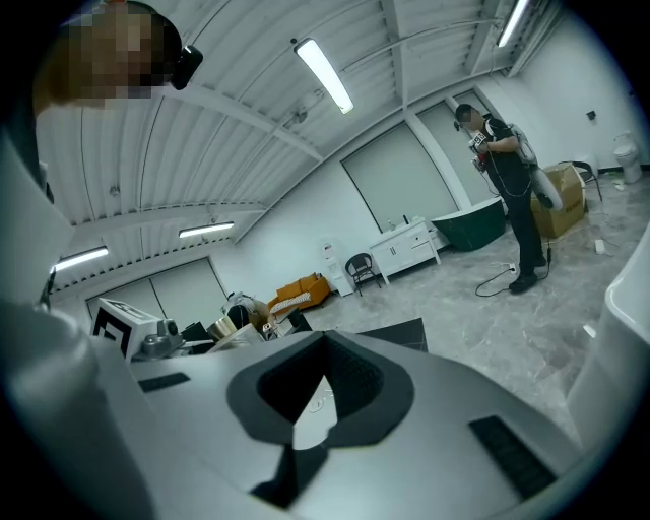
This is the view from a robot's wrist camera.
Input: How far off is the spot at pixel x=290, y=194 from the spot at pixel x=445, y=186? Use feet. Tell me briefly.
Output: Somewhere around 10.8 feet.
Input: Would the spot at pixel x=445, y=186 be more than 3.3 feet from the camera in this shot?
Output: Yes.
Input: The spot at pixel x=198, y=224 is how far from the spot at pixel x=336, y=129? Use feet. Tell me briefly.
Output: 11.4 feet or so.
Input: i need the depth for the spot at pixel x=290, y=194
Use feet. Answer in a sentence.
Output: It's roughly 11.5 feet from the lens.
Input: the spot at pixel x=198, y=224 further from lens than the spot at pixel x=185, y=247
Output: No.
